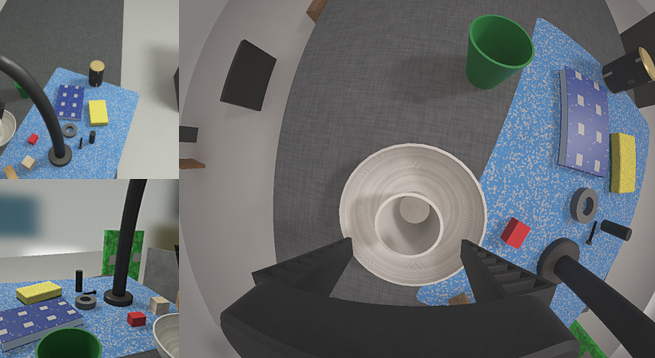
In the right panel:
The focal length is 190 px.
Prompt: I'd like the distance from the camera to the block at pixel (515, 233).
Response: 9.1 in

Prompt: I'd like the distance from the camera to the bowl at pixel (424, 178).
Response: 9.9 in

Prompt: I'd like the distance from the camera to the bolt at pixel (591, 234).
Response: 9.3 in

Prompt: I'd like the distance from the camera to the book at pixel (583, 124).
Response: 8.4 in

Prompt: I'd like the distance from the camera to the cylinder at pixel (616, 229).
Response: 7.7 in

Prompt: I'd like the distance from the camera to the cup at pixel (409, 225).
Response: 9.7 in

